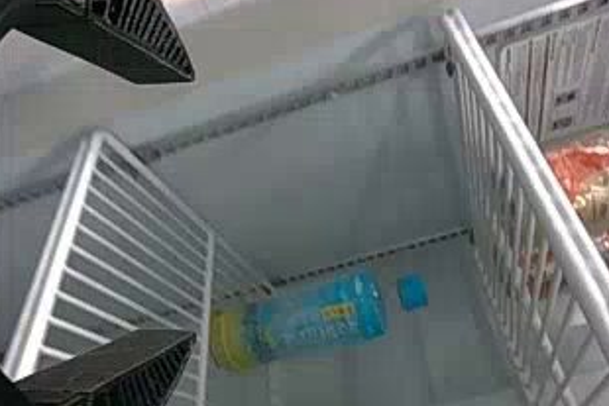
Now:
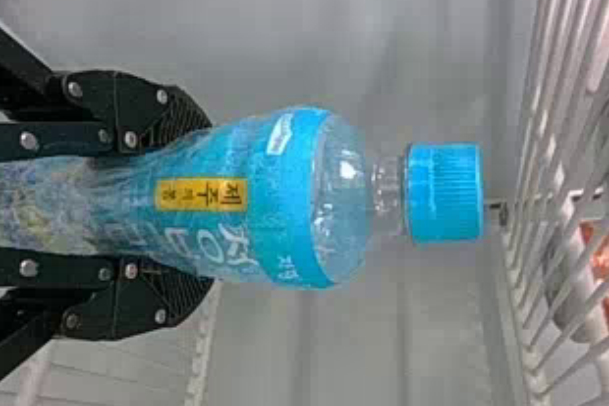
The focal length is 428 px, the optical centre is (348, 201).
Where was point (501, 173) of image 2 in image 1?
[463, 210]
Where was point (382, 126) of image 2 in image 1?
[379, 194]
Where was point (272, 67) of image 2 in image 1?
[308, 172]
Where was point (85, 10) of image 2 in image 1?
[199, 161]
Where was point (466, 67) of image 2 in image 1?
[426, 153]
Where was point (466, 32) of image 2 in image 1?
[422, 136]
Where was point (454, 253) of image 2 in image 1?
[443, 271]
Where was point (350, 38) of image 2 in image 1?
[355, 149]
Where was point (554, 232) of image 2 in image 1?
[494, 242]
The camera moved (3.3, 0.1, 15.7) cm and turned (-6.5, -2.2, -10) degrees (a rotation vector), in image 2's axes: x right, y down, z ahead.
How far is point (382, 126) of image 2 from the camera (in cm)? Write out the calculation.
Match in image 1: (379, 194)
Lens distortion: small
With the camera's turn undone = (379, 194) rotated by (6.5, 2.2, 10) degrees = (401, 152)
Parallax in y = 152 − 126 = 26 px
Pixels from centre = 152 − 201 = -49 px
Depth = (focal length × move down − pixels from centre × move ahead) ÷ parallax = (428 × 0.1 − (-49) × 15.7) ÷ 26 = (42.8 − (-769.3)) ÷ 26 = 812.1 ÷ 26 = 31.2 cm
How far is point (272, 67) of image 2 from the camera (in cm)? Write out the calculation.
Match in image 1: (308, 172)
Lens distortion: small
With the camera's turn undone = (308, 172) rotated by (6.5, 2.2, 10) degrees = (334, 118)
Parallax in x = 334 − 272 = 62 px
Pixels from centre = 334 − 348 = -14 px
Depth = (focal length × move right − pixels from centre × move ahead) ÷ parallax = (428 × 3.3 − (-14) × 15.7) ÷ 62 = (1412.4 − (-219.8)) ÷ 62 = 1632.2 ÷ 62 = 26.3 cm
